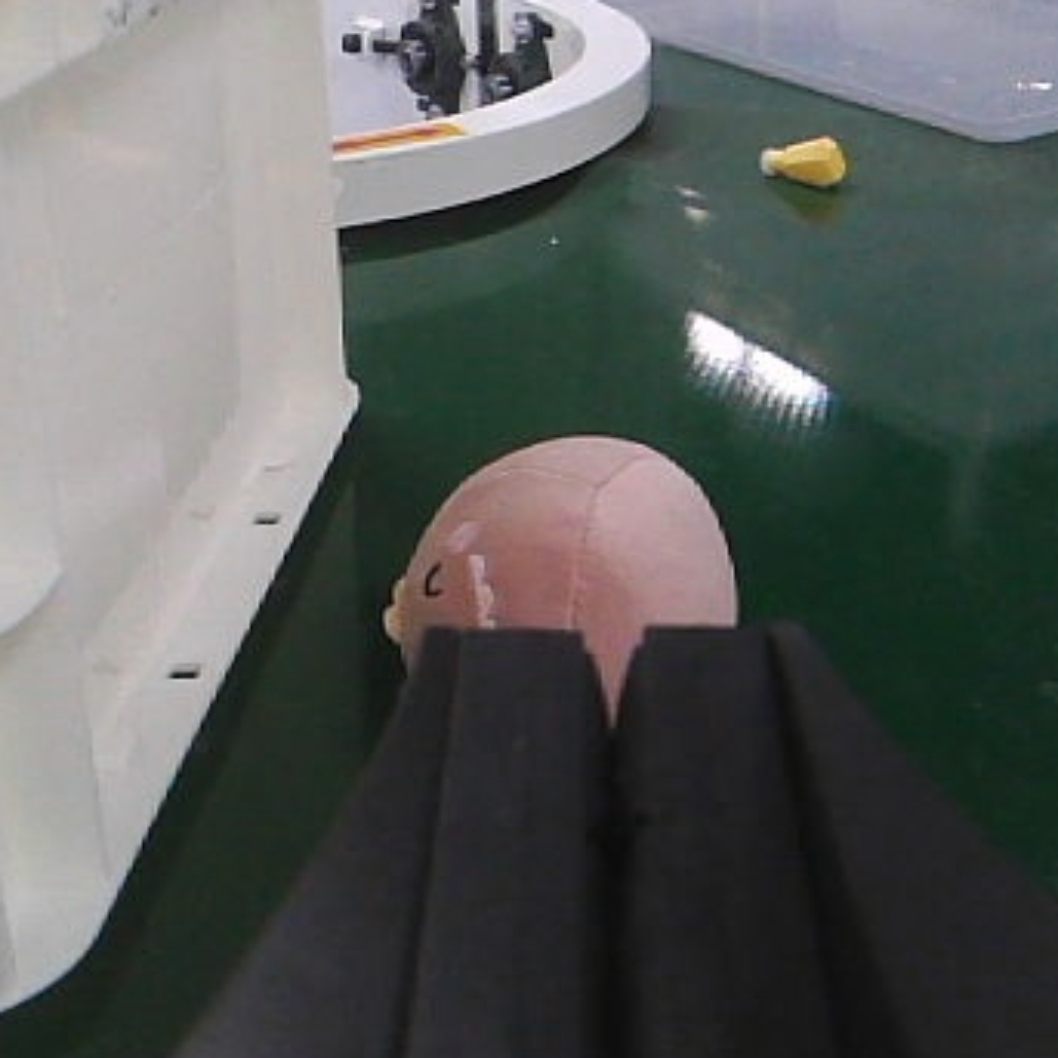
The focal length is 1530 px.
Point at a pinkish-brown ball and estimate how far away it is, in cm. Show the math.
Position in the image: (569, 541)
Endpoints: (428, 528), (739, 606)
Apparent span = √((739 − 428)² + (606 − 528)²) = 321 px
Physical span ≈ 7.7 cm
Distance = focal length × physical span ÷ apparent span = 1530 × 7.7 ÷ 321 = 36.7 cm
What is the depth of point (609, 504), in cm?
35.1
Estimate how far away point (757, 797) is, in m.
0.094
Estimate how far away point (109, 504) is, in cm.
37.4
